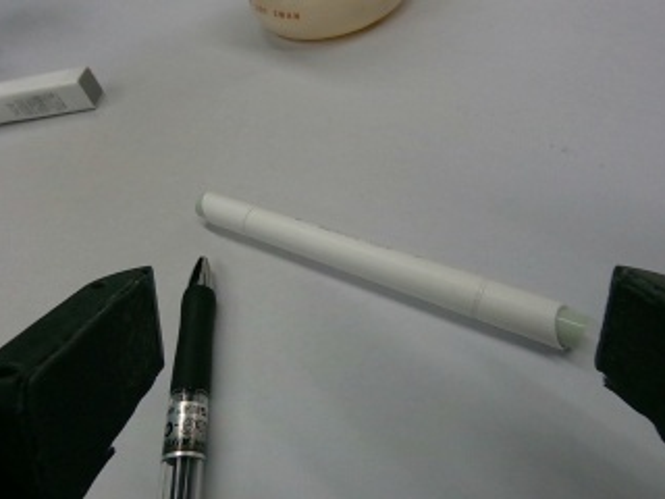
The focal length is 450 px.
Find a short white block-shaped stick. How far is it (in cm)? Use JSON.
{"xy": [25, 96], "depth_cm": 26.8}
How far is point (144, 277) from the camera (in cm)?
8.4
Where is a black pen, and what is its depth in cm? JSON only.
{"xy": [190, 366], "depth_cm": 13.8}
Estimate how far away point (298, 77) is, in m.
0.249
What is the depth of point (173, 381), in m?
0.137
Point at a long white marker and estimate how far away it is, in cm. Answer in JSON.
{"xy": [385, 269], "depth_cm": 14.8}
